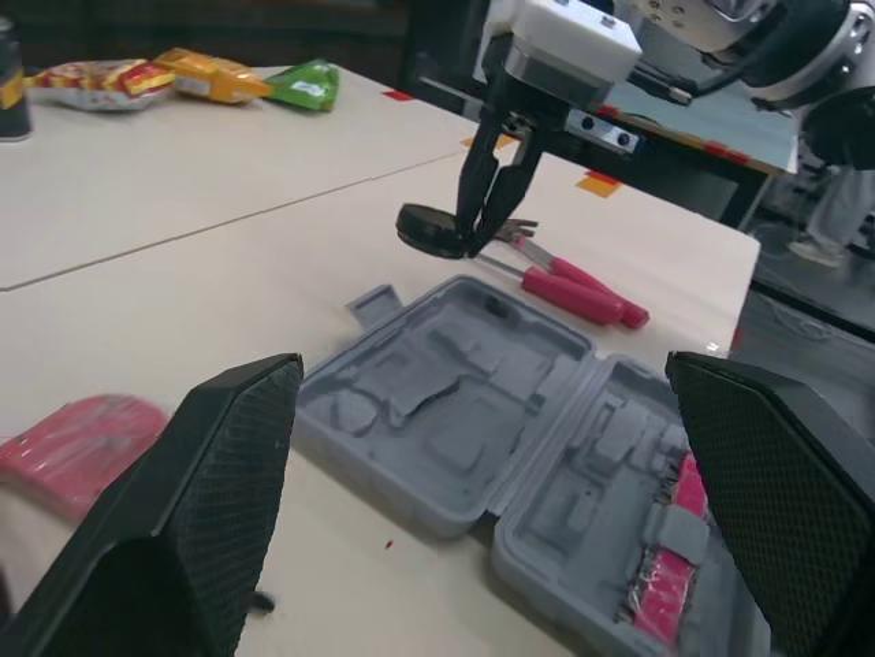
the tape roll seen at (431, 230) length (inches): 1.6
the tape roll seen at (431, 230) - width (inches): 1.1
